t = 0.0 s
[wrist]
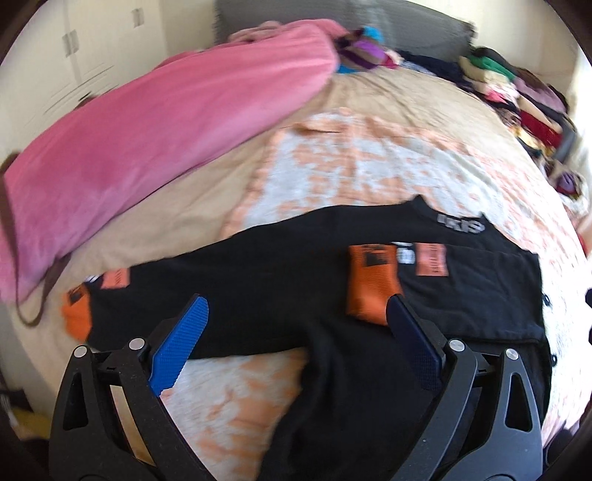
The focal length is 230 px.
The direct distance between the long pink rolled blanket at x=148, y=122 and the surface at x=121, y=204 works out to 142 mm.
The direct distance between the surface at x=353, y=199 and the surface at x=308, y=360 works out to 228 mm.
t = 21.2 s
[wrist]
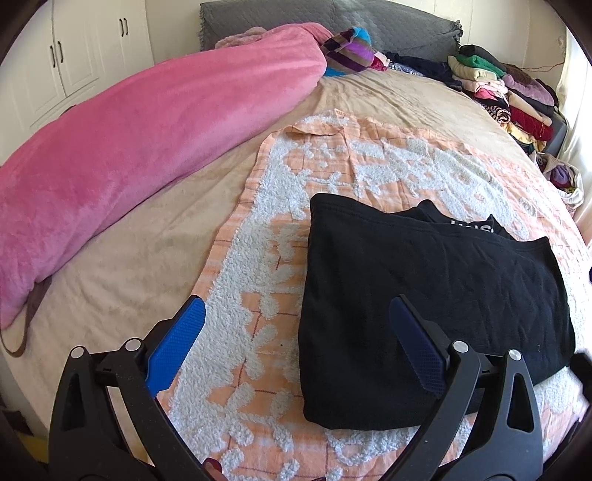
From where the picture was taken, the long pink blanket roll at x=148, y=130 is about 262 mm away.
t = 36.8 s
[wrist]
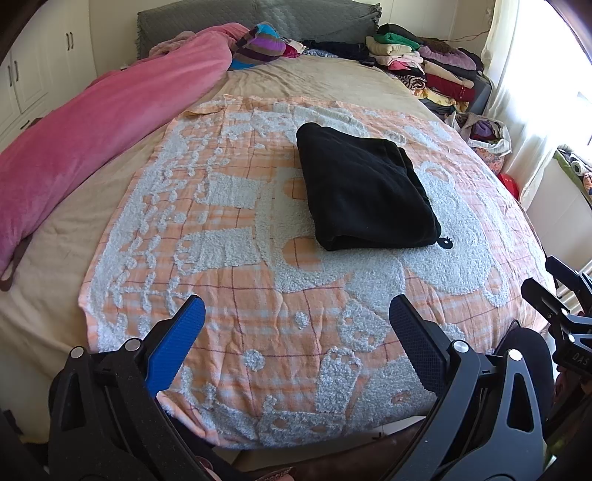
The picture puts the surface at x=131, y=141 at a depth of 436 mm.
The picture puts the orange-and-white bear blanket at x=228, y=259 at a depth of 272 mm.
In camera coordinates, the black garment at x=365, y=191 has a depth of 283 mm.
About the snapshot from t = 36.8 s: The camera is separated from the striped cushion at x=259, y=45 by 838 mm.
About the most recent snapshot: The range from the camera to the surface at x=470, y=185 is 443 mm.
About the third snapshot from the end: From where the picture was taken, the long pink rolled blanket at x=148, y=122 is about 281 mm away.
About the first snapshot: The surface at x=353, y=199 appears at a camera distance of 320 mm.
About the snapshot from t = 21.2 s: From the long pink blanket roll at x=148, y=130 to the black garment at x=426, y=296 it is 408 mm.
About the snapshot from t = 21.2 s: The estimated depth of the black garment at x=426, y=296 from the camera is 175 mm.
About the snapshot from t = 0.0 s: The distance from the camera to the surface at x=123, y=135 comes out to 258 mm.
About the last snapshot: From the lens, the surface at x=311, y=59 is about 1187 mm away.
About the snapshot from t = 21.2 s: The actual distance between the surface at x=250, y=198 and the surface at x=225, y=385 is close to 229 mm.
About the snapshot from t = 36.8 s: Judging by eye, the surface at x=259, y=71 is 880 mm from the camera.
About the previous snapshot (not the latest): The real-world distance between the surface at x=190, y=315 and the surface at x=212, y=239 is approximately 170 mm.
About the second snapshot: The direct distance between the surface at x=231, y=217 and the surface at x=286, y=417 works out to 230 mm.
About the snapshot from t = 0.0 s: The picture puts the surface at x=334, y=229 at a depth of 266 mm.
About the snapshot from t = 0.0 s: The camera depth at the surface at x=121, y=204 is 297 mm.
